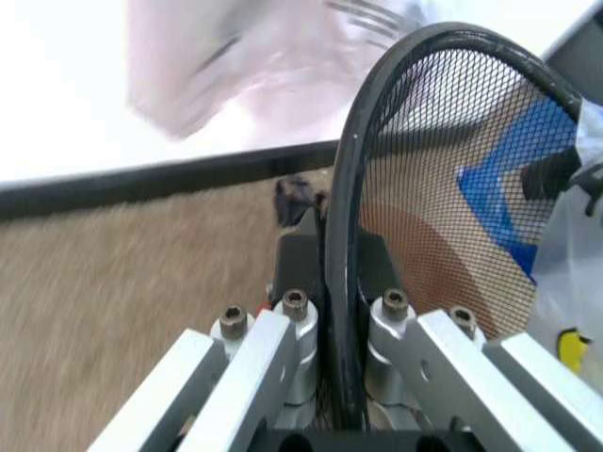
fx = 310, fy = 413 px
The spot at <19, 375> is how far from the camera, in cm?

27.9 cm

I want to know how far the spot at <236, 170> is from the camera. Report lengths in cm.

39.7 cm

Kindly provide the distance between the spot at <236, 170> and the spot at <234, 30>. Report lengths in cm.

21.1 cm

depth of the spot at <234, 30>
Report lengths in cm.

19.3 cm

